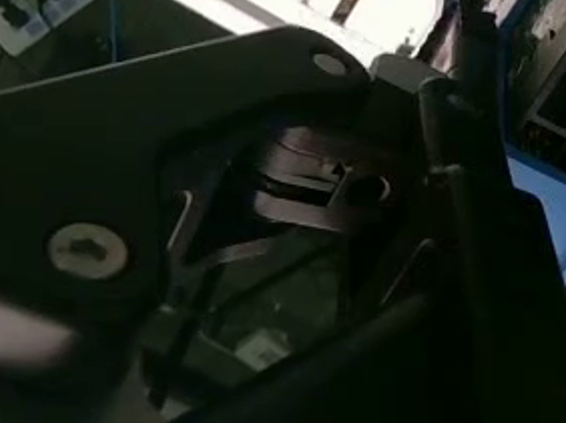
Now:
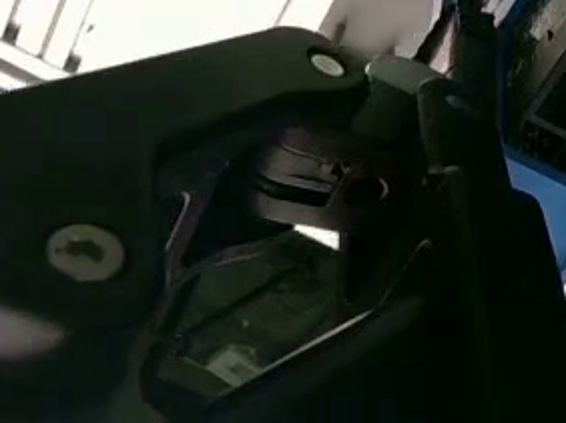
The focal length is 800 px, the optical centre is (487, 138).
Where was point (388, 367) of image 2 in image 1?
on the gripper
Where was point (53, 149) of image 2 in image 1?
on the gripper
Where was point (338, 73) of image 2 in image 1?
on the gripper
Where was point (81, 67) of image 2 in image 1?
out of view
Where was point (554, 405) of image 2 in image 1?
on the gripper
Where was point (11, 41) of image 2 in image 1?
out of view
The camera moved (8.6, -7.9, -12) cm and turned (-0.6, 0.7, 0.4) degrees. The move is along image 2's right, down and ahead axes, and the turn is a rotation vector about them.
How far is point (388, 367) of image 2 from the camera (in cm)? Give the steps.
Match in image 1: it moves with the camera, so can't triangulate
Estimated depth ≈ 7.4 cm
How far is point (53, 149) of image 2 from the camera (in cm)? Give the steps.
Match in image 1: it moves with the camera, so can't triangulate
Estimated depth ≈ 7.5 cm
